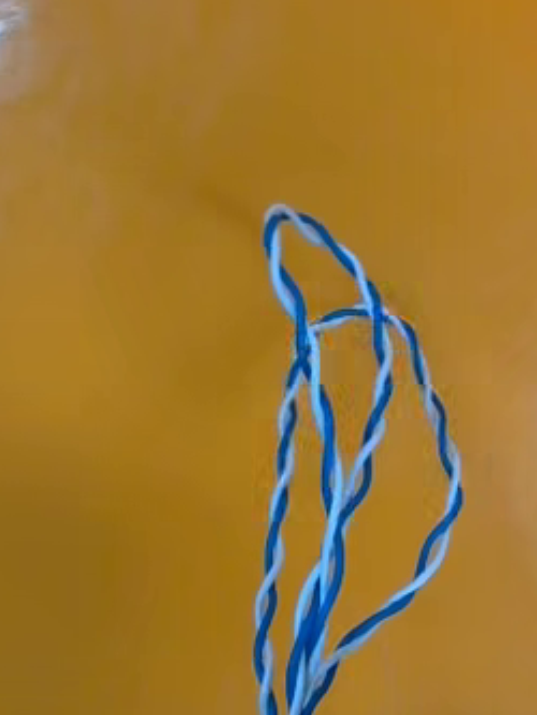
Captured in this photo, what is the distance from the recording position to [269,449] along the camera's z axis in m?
0.150

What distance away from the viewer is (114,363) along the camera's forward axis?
14.9cm

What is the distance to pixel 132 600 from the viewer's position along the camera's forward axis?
0.499 ft

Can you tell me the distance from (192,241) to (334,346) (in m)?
0.030

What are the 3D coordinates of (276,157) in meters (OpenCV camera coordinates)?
(0.001, -0.034, 0.146)

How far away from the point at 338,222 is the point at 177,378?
39mm

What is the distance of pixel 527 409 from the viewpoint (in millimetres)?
149

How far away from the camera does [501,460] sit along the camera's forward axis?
15.0 centimetres

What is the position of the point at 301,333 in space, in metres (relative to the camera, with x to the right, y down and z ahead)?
(0.006, -0.004, 0.148)

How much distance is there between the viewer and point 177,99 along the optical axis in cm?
14.6

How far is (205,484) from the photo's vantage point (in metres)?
0.150

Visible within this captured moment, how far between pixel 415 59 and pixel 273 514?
8.3 cm

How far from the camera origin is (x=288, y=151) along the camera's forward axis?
0.146 m

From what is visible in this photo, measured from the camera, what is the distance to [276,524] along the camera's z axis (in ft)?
0.494

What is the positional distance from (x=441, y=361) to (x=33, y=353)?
71 millimetres

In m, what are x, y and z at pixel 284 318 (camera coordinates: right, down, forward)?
(0.003, -0.007, 0.148)

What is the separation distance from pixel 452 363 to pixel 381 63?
53mm
